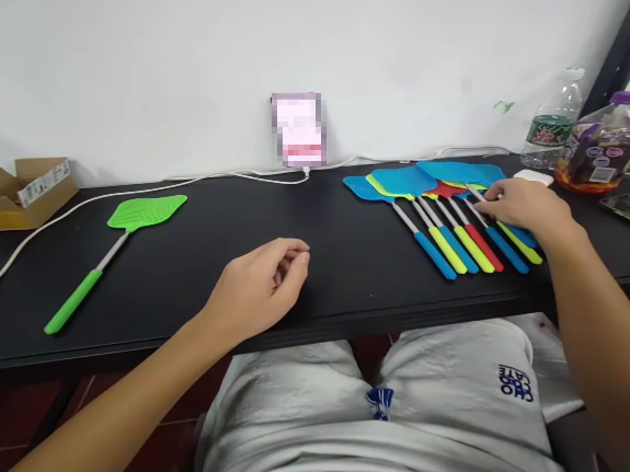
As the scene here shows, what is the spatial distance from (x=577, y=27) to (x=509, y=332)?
26.19 inches

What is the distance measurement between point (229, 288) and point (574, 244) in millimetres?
340

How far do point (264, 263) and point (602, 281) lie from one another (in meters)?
0.320

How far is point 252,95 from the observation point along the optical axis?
572 mm

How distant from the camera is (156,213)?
1.862ft

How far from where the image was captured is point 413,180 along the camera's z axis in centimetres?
57.4

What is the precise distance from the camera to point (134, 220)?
553 mm

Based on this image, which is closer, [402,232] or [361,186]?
[402,232]

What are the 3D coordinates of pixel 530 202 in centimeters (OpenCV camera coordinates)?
(23.9, -4.9, 37.0)

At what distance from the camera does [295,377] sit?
1.647ft

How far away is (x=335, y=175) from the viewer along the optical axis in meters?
0.652

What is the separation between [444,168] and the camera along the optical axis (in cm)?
60.7

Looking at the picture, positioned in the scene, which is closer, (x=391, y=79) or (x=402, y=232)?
(x=402, y=232)

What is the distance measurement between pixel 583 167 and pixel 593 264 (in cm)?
27.0

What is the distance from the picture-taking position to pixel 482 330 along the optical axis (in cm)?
54.2

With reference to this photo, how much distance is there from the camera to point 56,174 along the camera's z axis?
23.10 inches

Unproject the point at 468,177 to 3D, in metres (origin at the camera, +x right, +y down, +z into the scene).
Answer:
(0.265, -0.132, 0.571)

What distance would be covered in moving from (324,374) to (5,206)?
0.535 metres

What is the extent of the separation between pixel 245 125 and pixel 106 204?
0.286m

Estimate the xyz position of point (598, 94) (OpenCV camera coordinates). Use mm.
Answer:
(543, -350, 568)
